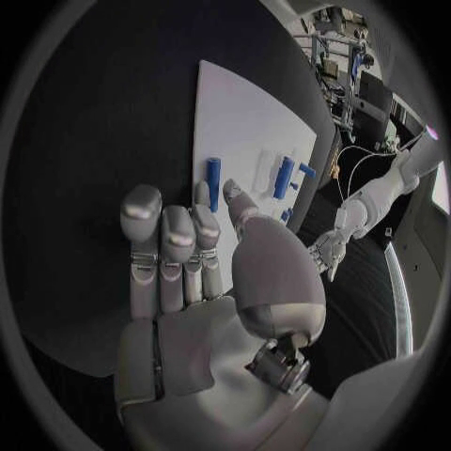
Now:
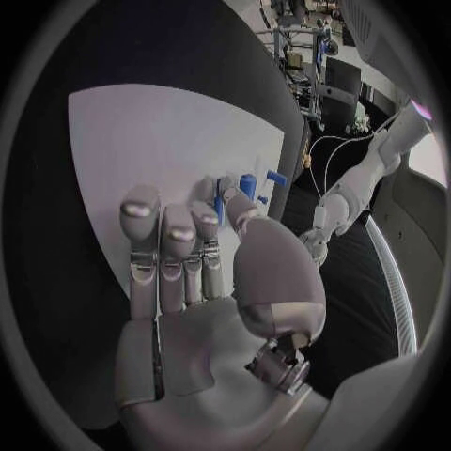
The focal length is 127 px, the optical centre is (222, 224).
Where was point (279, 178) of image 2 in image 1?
[309, 171]
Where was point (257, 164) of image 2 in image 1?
[294, 153]
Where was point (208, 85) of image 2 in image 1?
[270, 84]
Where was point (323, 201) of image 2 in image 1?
[345, 204]
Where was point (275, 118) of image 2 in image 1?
[310, 120]
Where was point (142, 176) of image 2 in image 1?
[228, 128]
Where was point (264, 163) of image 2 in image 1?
[299, 154]
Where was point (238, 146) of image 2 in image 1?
[282, 133]
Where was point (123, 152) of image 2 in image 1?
[222, 108]
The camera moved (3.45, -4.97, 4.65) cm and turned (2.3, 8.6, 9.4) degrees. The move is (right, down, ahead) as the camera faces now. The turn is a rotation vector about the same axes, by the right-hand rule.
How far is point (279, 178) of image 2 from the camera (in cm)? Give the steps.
Match in image 1: (309, 171)
Lens distortion: too large to triangulate
Depth: about 24.3 cm
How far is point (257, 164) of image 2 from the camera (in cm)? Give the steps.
Match in image 1: (294, 153)
Lens distortion: too large to triangulate
Depth: about 22.1 cm
